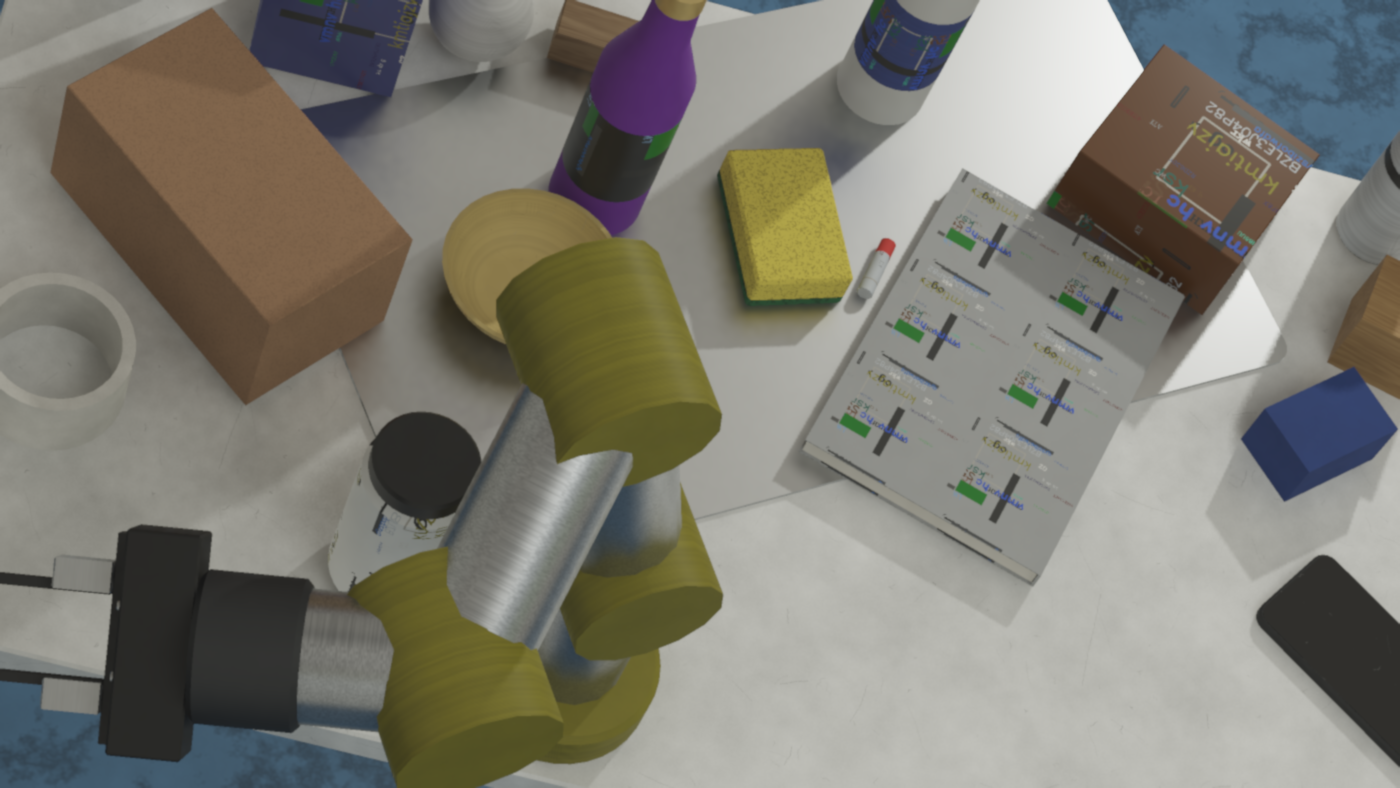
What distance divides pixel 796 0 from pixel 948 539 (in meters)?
1.133

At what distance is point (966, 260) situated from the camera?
7.636 feet

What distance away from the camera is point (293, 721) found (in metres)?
1.748

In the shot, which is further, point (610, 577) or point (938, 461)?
point (938, 461)

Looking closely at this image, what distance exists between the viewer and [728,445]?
2.234 m

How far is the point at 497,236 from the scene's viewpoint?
2.253m

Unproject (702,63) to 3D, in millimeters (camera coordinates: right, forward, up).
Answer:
(2, 2370, 214)

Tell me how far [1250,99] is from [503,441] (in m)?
1.741

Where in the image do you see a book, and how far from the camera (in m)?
[994, 377], 2.289 m

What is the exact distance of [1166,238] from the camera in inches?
92.17

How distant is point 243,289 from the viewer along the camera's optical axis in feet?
6.852

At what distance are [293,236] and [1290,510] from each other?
66.3 centimetres

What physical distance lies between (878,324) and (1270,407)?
9.97 inches

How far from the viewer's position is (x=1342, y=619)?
2279mm

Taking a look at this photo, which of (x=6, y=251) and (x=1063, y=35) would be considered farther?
(x=1063, y=35)

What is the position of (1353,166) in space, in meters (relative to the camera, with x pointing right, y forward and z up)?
(0.598, 3.355, 0.208)

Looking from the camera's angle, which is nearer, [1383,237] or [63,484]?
[63,484]

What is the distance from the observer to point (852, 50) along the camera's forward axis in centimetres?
236.1
